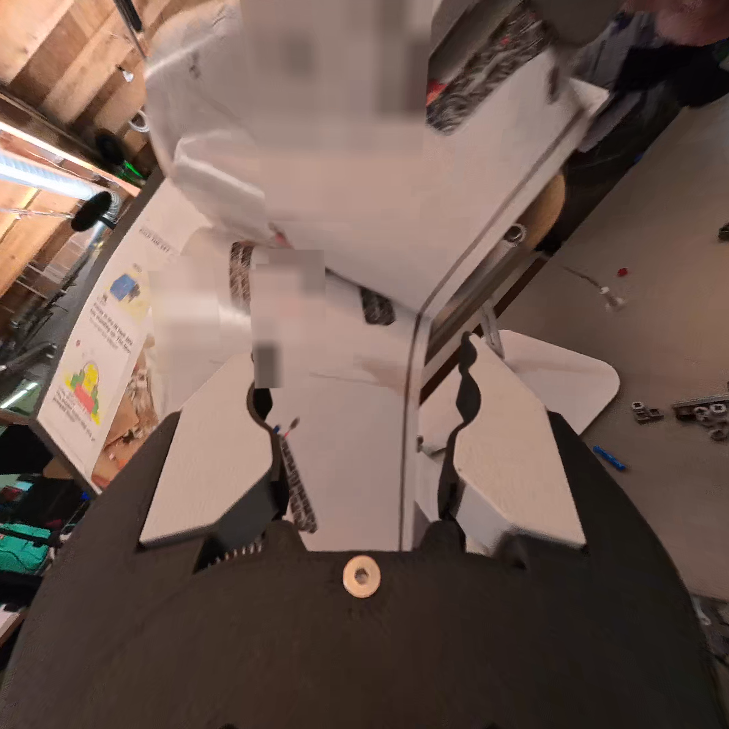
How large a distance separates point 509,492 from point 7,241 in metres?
7.161

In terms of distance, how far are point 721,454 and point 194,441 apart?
12.35 inches

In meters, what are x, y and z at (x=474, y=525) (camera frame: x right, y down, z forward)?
(0.024, 0.035, 0.067)

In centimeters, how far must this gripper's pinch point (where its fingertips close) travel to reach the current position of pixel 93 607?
12.4

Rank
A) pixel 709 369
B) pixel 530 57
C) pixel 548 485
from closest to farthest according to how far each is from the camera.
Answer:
pixel 548 485 < pixel 530 57 < pixel 709 369

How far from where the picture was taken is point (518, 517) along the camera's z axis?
61mm

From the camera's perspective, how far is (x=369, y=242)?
16.4 cm

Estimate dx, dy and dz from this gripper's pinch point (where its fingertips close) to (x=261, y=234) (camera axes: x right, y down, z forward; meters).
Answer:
(-0.061, -0.061, 0.029)

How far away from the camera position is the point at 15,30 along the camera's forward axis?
2.685 metres

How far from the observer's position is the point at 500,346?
1.068 feet

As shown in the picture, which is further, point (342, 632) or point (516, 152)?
point (516, 152)

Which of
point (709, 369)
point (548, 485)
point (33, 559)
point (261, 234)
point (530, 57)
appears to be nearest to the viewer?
point (548, 485)

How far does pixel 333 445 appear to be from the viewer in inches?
7.72

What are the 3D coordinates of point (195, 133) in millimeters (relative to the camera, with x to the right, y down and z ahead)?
(-89, -122, 161)

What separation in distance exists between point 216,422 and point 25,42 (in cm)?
495.6

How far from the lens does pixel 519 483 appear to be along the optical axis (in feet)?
0.222

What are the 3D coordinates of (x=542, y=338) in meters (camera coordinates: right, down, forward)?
(0.204, -0.029, 0.350)

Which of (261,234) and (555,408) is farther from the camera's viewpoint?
(555,408)

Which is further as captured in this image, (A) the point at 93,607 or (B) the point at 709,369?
(B) the point at 709,369

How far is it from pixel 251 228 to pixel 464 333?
13.8 centimetres

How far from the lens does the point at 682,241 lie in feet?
1.003

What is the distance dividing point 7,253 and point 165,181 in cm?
692.0

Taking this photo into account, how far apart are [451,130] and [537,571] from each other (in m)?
0.154

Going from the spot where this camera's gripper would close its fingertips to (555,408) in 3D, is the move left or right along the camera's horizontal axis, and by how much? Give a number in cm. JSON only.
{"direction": "right", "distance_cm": 18.3}

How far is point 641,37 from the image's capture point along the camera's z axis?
0.606 ft

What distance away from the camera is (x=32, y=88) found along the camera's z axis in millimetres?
3396

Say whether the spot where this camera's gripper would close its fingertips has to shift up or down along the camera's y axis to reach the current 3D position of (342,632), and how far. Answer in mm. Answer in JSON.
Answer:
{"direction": "down", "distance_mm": 53}
